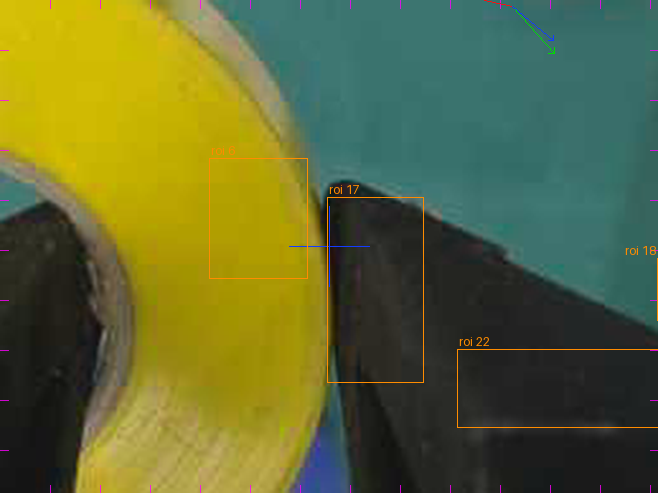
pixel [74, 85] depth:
14 cm
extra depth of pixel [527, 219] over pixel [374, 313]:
24 cm
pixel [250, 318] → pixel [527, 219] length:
23 cm
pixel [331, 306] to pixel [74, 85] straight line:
3 cm
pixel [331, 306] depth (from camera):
14 cm
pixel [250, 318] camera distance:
14 cm
